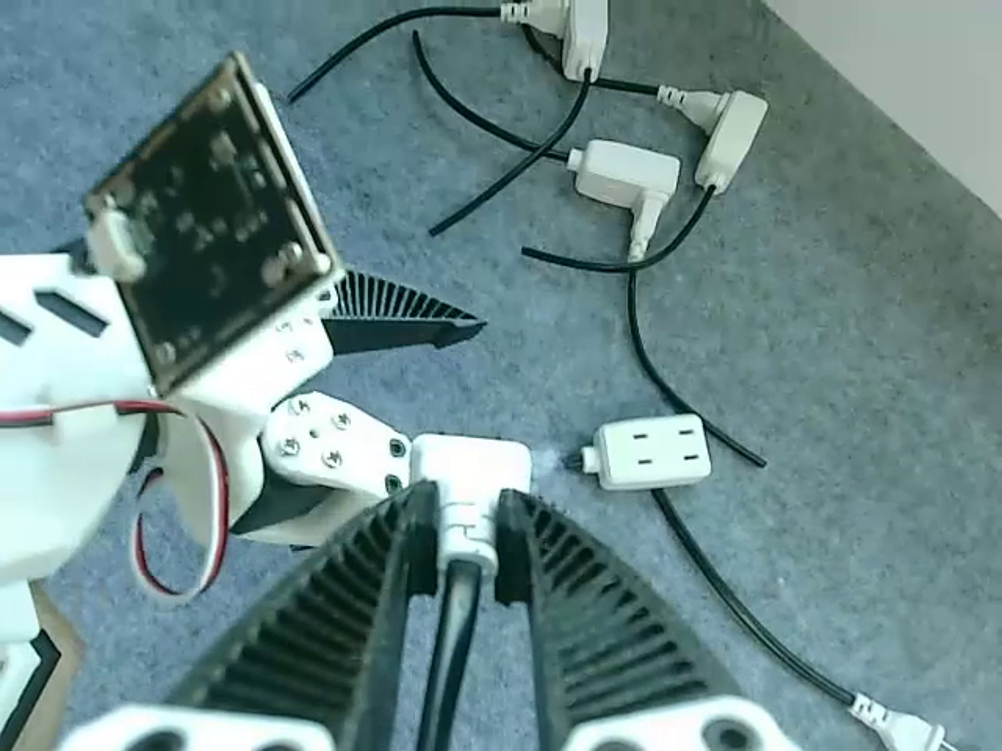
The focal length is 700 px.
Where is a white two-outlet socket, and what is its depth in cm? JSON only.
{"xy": [650, 452], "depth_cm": 31.4}
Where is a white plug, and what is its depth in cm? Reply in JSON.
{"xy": [468, 468], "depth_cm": 13.5}
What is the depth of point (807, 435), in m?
0.35
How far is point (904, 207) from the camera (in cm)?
41.3
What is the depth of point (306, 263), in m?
0.10
